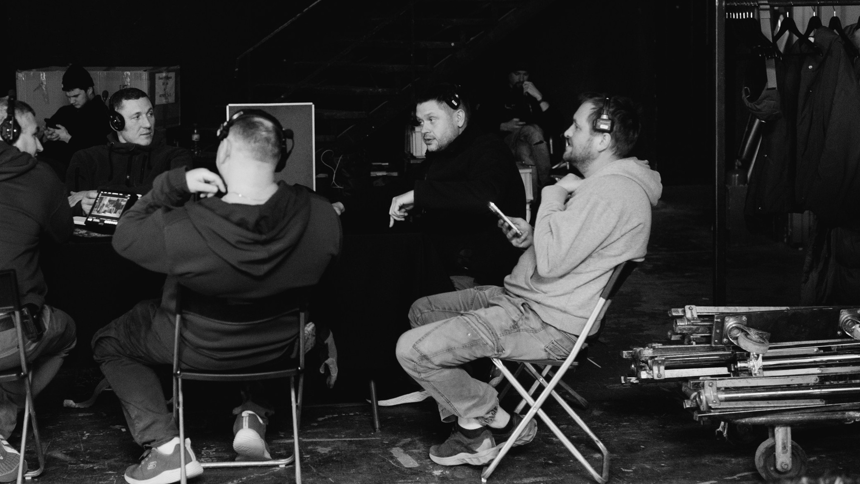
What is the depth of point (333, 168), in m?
6.775
